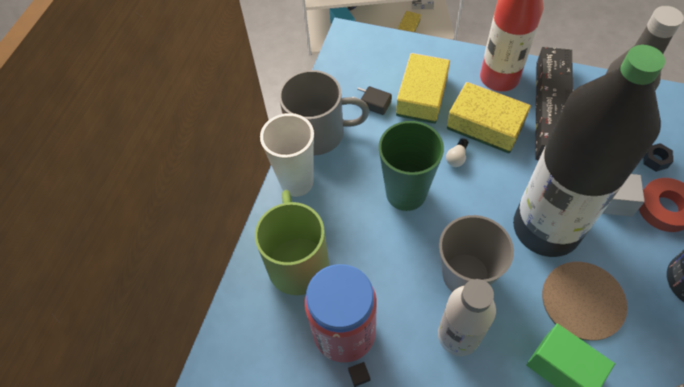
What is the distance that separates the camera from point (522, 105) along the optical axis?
31.67 inches

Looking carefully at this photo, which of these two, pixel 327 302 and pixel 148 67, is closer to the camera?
pixel 327 302

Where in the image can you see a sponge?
(488, 117)

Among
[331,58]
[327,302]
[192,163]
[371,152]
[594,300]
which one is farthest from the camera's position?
[192,163]

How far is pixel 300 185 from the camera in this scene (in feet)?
2.508

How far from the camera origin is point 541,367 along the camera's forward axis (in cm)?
64.1

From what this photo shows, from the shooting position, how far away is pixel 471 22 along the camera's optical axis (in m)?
2.152

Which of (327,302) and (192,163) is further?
(192,163)

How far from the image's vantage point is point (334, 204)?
785mm

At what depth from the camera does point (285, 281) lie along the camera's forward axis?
685 mm

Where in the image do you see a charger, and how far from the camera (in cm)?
(376, 99), 84.7 cm

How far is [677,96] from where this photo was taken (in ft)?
2.795

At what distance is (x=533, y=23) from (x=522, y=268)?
1.042ft

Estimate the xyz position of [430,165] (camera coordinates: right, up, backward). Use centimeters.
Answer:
(11.3, 3.6, -74.5)

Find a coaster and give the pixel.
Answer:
(585, 301)

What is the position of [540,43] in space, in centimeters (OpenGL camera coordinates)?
(70.9, 53.5, -208.4)

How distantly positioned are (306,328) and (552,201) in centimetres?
31.9

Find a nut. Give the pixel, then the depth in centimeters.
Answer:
[662,154], 79.5 centimeters

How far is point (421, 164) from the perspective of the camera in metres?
0.764

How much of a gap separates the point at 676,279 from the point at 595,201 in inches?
7.01

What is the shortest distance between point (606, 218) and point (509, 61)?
250mm
